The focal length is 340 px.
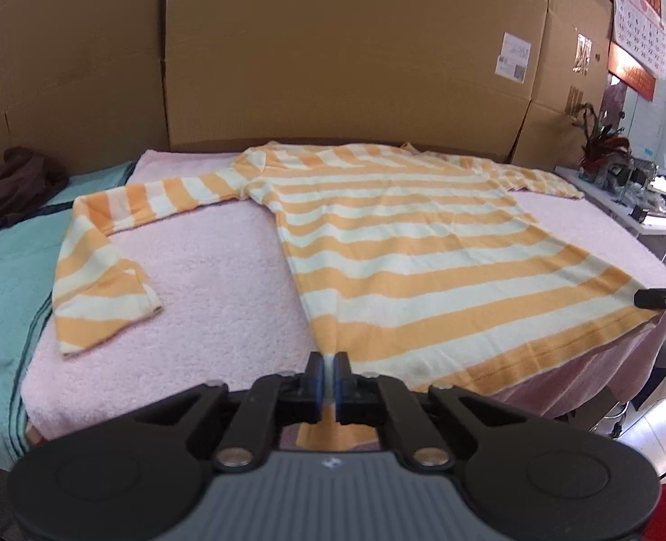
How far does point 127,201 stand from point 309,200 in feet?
0.67

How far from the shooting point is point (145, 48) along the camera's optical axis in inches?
14.50

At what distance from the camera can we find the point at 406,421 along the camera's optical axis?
71 millimetres

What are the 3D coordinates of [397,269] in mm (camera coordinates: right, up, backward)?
(46, 1, -234)

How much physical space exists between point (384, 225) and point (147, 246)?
0.715 ft

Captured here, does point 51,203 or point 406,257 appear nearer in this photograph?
point 406,257

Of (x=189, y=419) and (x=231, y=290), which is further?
(x=231, y=290)

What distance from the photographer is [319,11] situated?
0.37 metres

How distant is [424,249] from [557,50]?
617mm

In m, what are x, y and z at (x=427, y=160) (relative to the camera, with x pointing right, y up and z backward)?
(0.150, 0.175, -0.500)

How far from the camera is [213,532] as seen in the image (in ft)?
0.12

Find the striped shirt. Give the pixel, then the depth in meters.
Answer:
(414, 267), 0.241 meters

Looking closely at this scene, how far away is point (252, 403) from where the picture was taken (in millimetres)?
79

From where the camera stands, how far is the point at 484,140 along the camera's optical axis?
0.58 meters

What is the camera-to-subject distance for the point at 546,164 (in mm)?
649

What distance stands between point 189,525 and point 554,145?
33.78 inches

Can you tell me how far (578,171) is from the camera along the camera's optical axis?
2.254 ft

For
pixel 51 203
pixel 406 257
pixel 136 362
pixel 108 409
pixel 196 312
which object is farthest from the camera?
pixel 51 203
